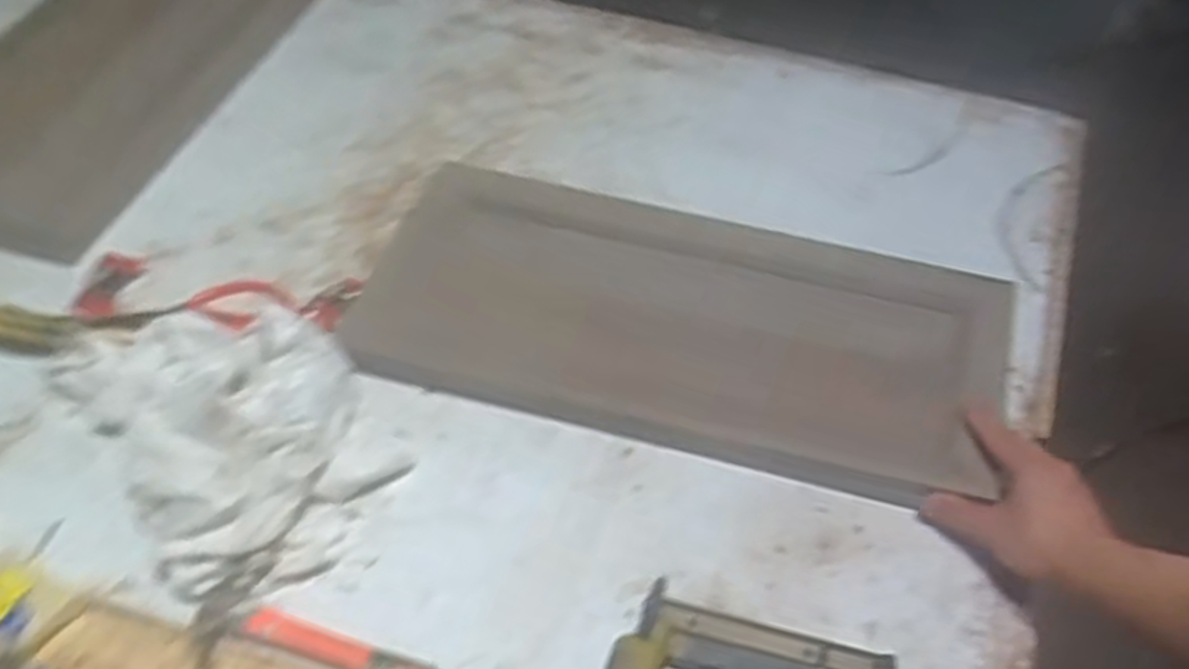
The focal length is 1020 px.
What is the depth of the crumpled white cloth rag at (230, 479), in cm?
76.5
